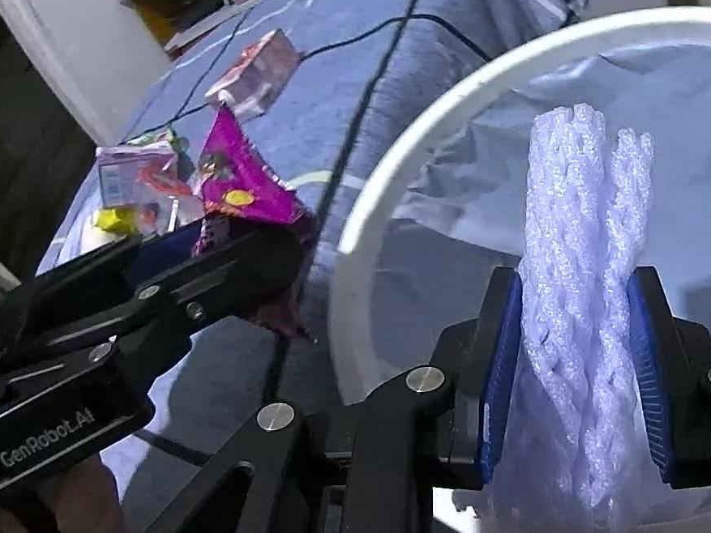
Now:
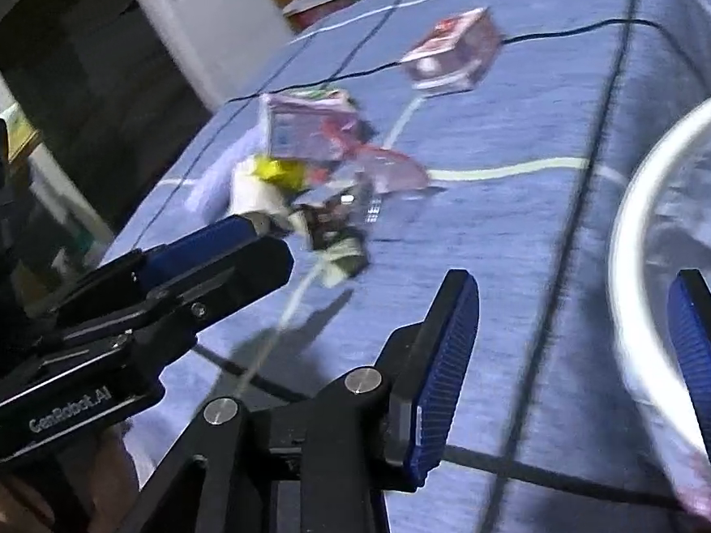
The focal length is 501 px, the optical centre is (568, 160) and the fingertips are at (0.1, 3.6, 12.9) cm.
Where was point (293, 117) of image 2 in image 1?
[118, 167]
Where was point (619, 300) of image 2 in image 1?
[335, 316]
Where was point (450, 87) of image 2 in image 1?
[248, 113]
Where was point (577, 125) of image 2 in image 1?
[333, 136]
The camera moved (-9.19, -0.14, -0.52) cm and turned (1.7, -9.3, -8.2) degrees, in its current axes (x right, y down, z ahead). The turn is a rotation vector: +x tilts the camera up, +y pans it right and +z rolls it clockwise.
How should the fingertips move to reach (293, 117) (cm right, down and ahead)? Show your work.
Same point in image 1: (118, 167)
Lens distortion: too large to triangulate
Estimated depth ≈ 30.7 cm
Right of the camera ≈ -19.0 cm
Down from the camera ≈ -3.0 cm
From the fingertips = (right, down, depth) - fingertips = (-19.0, -3.0, 30.7) - (0.1, 3.6, 12.9) = (-19.1, -6.6, 17.8) cm
Is that point where the fingertips would close? no
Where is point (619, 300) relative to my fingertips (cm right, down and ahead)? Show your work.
Same point in image 1: (335, 316)
Lens distortion: too large to triangulate
Estimated depth ≈ 19.3 cm
Right of the camera ≈ 2.0 cm
Down from the camera ≈ 5.6 cm
From the fingertips = (right, down, depth) - fingertips = (2.0, 5.6, 19.3) - (0.1, 3.6, 12.9) = (1.9, 2.0, 6.4) cm
Is that point where the fingertips would close? no
